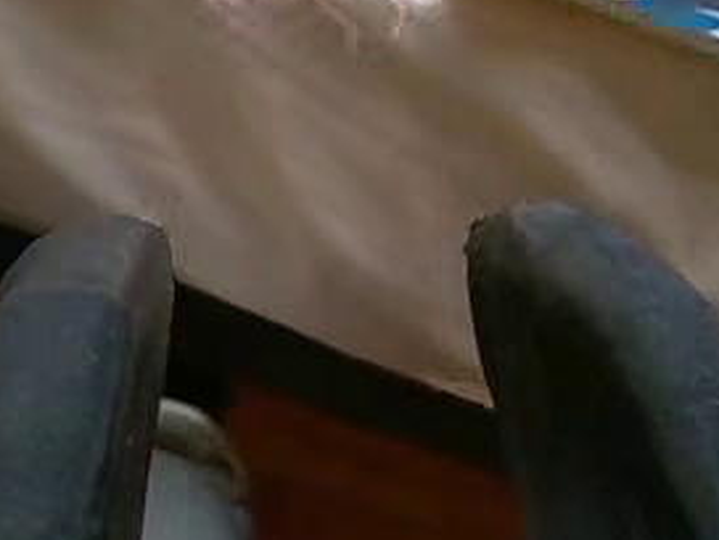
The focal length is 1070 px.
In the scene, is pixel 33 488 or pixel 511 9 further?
pixel 511 9

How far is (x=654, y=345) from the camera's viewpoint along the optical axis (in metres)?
0.071

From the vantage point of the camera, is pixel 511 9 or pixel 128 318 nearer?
pixel 128 318

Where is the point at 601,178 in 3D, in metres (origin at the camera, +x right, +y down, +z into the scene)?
(0.052, -0.020, 0.235)

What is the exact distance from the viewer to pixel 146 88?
0.233m

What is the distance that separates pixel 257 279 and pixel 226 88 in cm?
5.1

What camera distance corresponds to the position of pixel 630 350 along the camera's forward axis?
0.072m

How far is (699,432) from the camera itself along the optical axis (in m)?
0.065

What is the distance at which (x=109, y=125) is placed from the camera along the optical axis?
0.240 m

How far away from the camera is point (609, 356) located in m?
0.073

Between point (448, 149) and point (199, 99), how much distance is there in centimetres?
5.6

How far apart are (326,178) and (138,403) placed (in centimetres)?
17.3

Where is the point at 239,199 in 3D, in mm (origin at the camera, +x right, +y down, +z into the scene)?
(-29, -17, 250)

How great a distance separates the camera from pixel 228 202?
0.250m

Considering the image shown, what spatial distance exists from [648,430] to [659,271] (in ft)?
0.057

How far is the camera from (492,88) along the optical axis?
22.6 cm

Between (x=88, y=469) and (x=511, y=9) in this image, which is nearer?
(x=88, y=469)

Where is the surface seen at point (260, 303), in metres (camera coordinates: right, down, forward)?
(-0.025, 0.008, 0.262)

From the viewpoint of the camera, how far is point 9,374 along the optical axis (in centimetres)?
6.5
